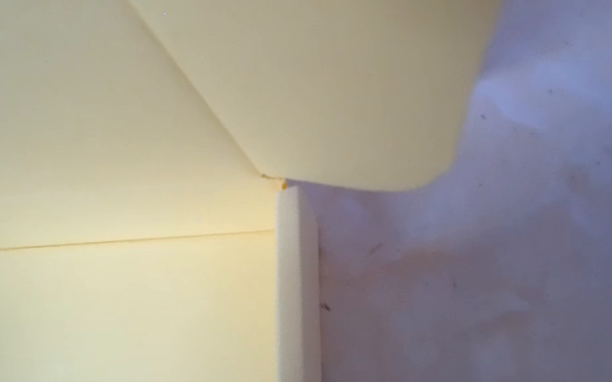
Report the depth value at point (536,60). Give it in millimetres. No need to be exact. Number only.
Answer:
121
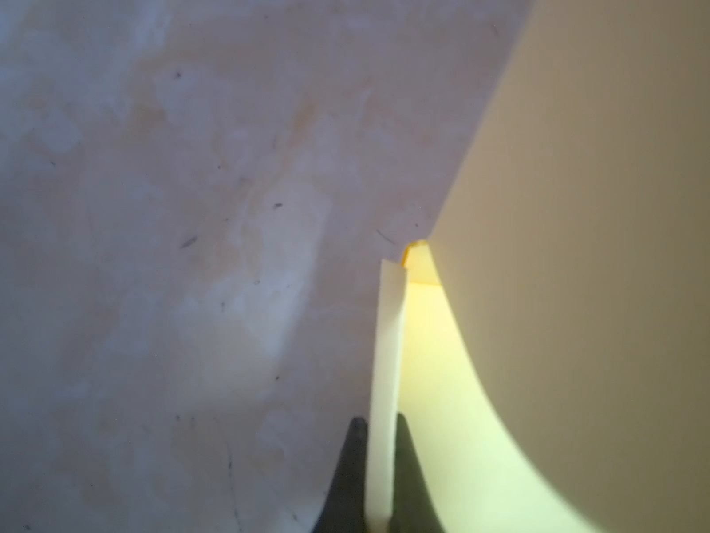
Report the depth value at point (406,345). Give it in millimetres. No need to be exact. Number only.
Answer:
103
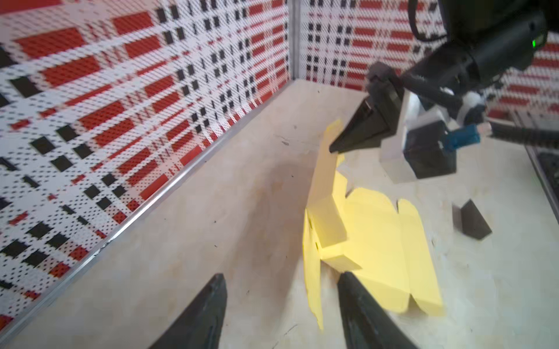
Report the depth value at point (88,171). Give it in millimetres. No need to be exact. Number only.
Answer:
342
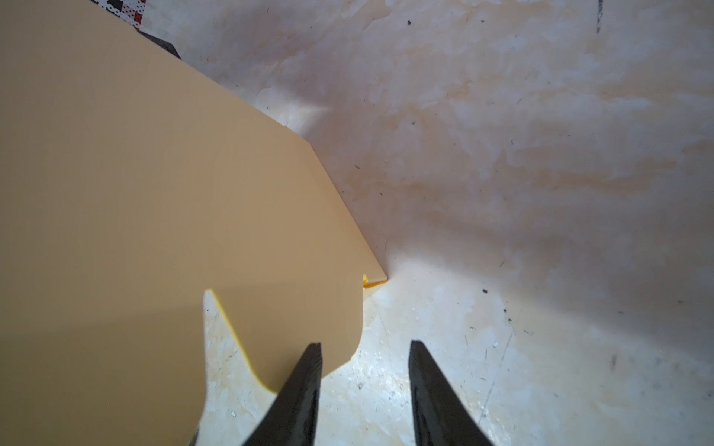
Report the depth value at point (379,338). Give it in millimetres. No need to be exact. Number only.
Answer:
193
